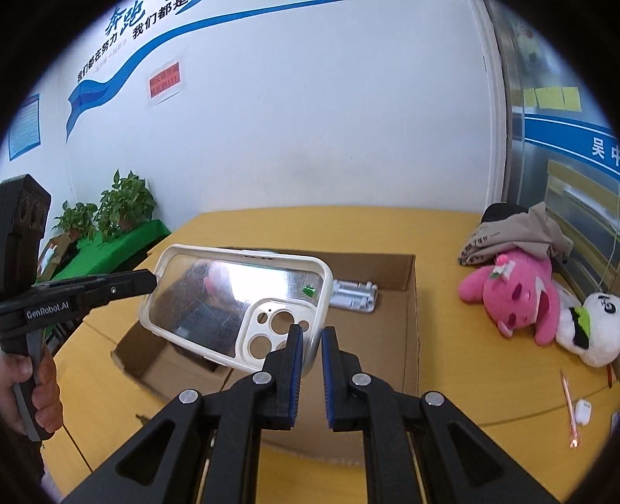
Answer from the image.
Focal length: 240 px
(1) camera to the folded cloth at (511,232) distance pls
Report lengths in cm.
Solution: about 37.0 centimetres
(2) The pink plush at (511,294) is how far from the folded cloth at (511,232), in cm?
Solution: about 17.4 centimetres
(3) Which object has the greater depth, the point at (350,378) or the pink plush at (511,294)?
Solution: the pink plush at (511,294)
(4) The point at (313,379) or the point at (443,208): which one is nearer the camera?
Solution: the point at (313,379)
(5) What's the distance to the point at (205,106) from the camera position, in cm?
Solution: about 79.7 centimetres
(6) Compute the depth of the point at (413,166) in camera coordinates. Report lengths in cm.
Solution: about 76.6 centimetres
(7) Quick check: how far is the point at (350,378) from the point at (403,409), in cm?
Solution: about 2.3 centimetres
